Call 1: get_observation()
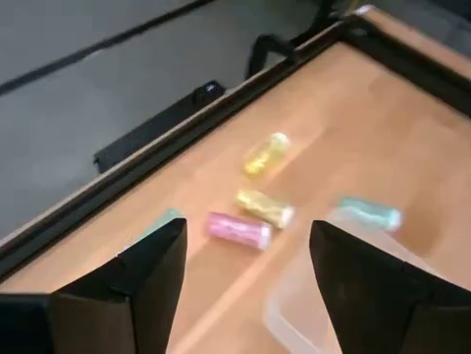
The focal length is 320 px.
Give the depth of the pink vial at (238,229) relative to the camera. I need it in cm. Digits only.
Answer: 32.0
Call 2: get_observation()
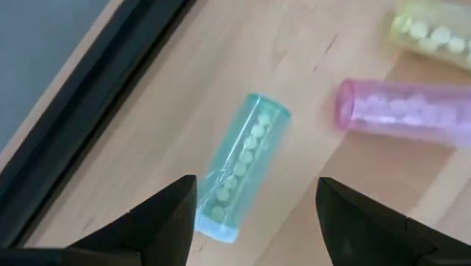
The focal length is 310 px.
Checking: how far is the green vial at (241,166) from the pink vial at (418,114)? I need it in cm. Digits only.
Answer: 8.0
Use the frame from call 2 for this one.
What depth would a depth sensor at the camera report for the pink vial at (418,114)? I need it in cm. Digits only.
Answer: 13.4
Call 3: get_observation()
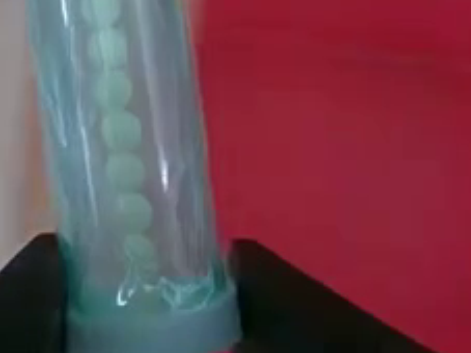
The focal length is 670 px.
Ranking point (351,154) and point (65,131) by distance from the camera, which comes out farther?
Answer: point (351,154)
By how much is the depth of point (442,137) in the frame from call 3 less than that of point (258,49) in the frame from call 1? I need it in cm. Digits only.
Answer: 23.7
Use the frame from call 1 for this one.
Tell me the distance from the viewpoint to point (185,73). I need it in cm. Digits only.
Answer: 169.8
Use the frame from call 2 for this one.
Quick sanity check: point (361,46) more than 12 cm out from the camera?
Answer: Yes
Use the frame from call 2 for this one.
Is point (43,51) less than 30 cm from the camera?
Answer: No
